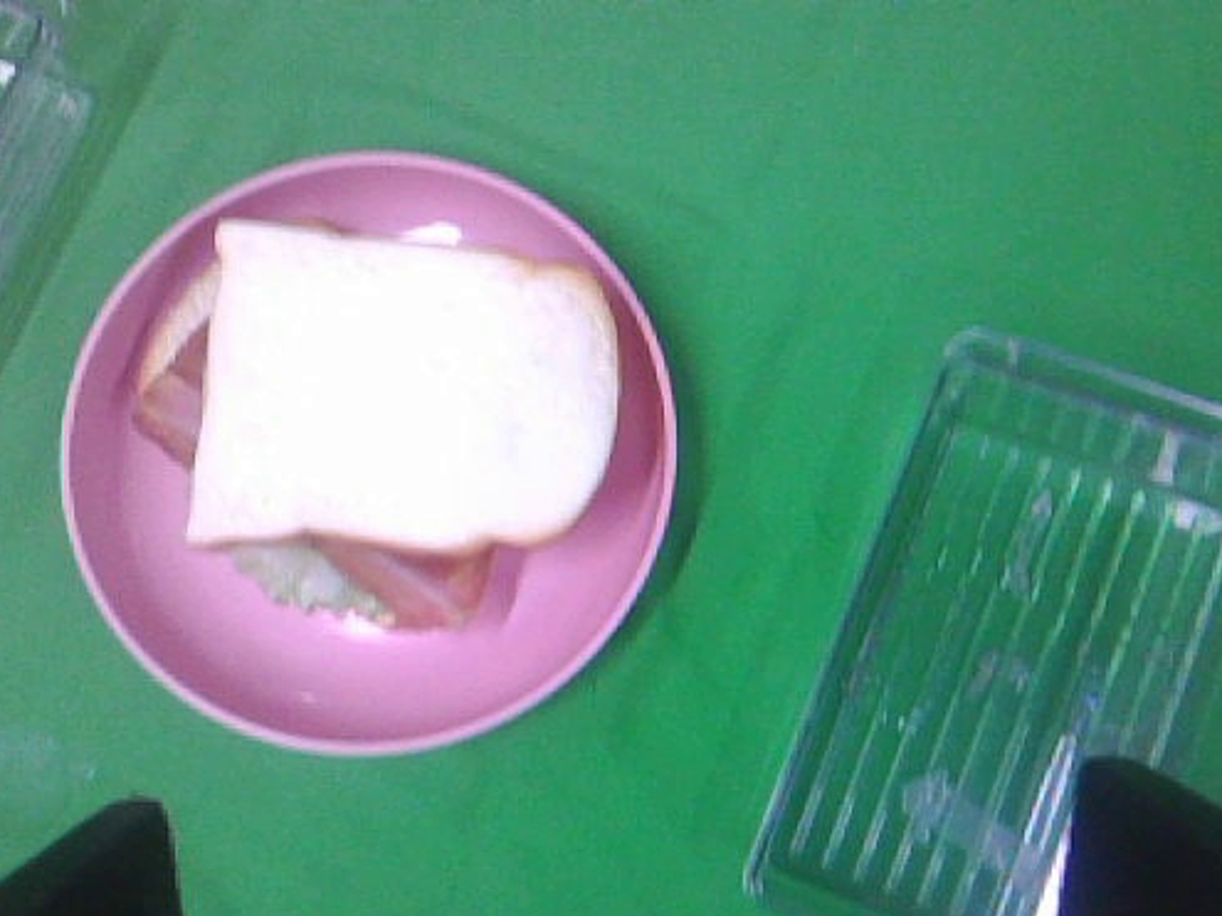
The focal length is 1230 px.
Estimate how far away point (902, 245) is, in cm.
44.4
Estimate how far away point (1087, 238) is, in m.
0.440
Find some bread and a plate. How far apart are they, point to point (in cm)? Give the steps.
Bread: at (413, 396), depth ~ 38.4 cm
Plate: at (297, 680), depth ~ 42.2 cm
Gap across the image ~ 10.3 cm
Depth gap = 42.2 - 38.4 = 3.8 cm
Total distance = sqrt(gap across the image**2 + depth gap**2) = sqrt(10.3**2 + 3.8**2) = 11.0 cm
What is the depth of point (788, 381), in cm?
44.0
